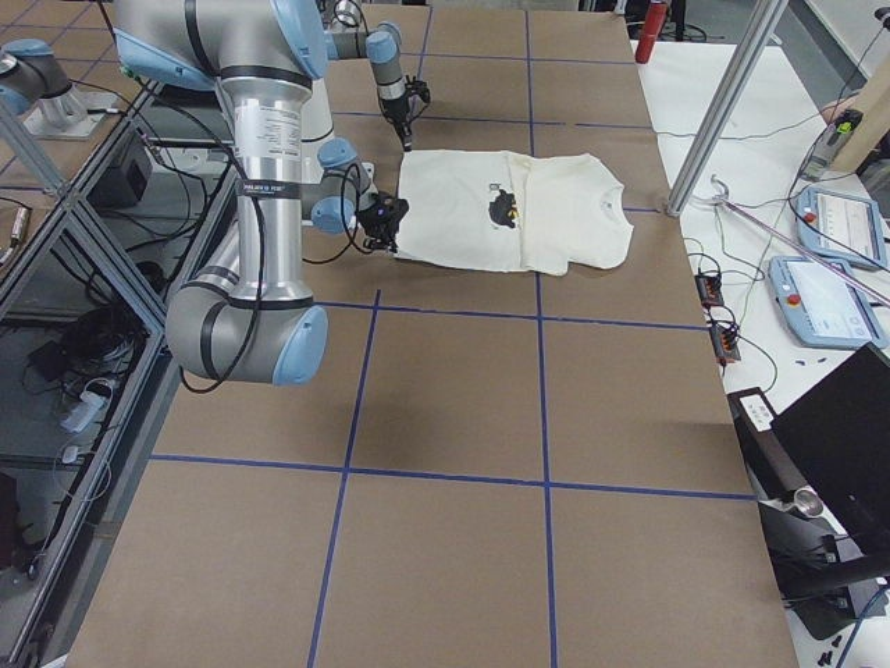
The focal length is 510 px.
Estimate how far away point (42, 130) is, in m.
1.700
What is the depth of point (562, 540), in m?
0.949
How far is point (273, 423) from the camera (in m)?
1.081
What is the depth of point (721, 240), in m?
1.540
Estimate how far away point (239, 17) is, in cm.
61.6
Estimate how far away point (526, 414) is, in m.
1.096
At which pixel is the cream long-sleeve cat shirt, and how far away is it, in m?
(477, 210), 1.453 m
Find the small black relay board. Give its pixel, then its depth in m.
(709, 287), 1.382 m
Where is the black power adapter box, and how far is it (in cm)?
(755, 407), 114.6 cm
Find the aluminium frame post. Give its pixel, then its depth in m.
(765, 27), 1.016 m
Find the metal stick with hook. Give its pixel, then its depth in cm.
(723, 199), 163.3 cm
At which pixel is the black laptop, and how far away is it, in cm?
(832, 567), 97.7 cm
